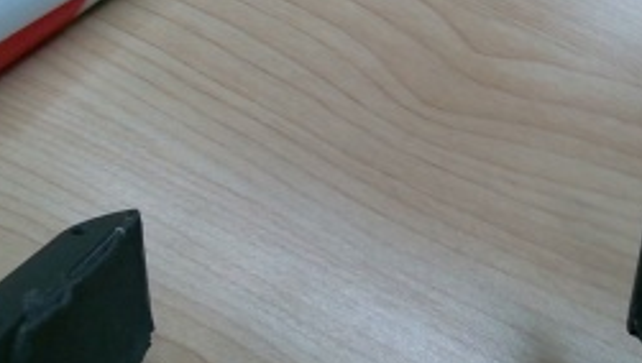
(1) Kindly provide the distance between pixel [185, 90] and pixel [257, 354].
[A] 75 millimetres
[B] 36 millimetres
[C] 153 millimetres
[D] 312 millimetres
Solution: A
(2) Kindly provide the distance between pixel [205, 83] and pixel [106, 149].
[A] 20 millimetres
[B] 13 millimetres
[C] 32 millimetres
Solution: C
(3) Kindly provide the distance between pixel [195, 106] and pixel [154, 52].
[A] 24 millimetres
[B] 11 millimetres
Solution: A
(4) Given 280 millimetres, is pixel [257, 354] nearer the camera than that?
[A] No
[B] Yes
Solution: B
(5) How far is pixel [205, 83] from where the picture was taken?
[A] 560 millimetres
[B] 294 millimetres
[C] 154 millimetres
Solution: C
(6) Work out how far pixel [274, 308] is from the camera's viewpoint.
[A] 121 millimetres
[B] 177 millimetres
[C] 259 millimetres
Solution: A
